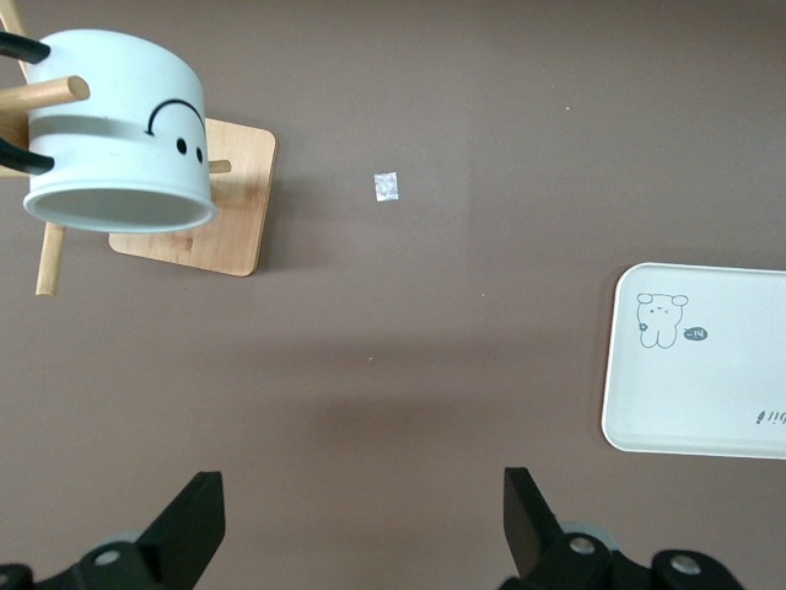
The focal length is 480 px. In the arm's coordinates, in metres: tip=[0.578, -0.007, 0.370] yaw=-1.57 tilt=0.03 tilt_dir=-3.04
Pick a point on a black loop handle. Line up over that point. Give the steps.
Black loop handle: pixel (20, 48)
Going straight down, the gripper lands at: (387, 317)
Error right in the image ≈ -0.159 m
Error up in the image ≈ 0.174 m
Image right, in the arm's axes = (cos(yaw), sin(yaw)) = (cos(-1.57), sin(-1.57)) = (0.001, -1.000)
Image up, in the arm's axes = (-sin(yaw), cos(yaw)) = (1.000, 0.001)
Move = error right × image right + error up × image up = -0.159 × (0.001, -1.000) + 0.174 × (1.000, 0.001) = (0.174, 0.159) m
Goal = tip + move = (0.578, -0.007) + (0.174, 0.159) = (0.752, 0.152) m
Distance to move = √(0.174² + 0.159²) = 0.236 m
Already lined up (within 0.02 m)? 0.236 ≥ 0.02, so no
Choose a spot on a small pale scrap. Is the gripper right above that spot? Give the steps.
Small pale scrap: pixel (386, 183)
Going straight down, the gripper lands at: (387, 317)
Error right in the image ≈ 0.002 m
Error up in the image ≈ 0.149 m
Image right, in the arm's axes = (cos(yaw), sin(yaw)) = (cos(-1.57), sin(-1.57)) = (0.001, -1.000)
Image up, in the arm's axes = (-sin(yaw), cos(yaw)) = (1.000, 0.001)
Move = error right × image right + error up × image up = 0.002 × (0.001, -1.000) + 0.149 × (1.000, 0.001) = (0.149, -0.002) m
Goal = tip + move = (0.578, -0.007) + (0.149, -0.002) = (0.727, -0.009) m
Distance to move = √(0.149² + (-0.002)²) = 0.149 m
Lined up (within 0.02 m)? 0.149 ≥ 0.02, so no
